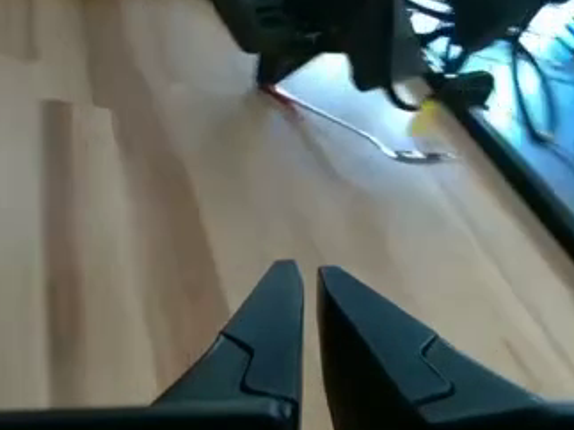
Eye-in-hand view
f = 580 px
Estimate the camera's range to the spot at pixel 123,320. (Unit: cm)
25.9 cm
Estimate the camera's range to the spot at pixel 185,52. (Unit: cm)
46.2 cm
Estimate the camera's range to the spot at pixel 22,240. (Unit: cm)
26.5 cm
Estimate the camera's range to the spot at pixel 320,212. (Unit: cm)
38.3 cm
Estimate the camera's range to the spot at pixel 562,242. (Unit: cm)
49.0 cm
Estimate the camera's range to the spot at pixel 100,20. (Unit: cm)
44.1 cm
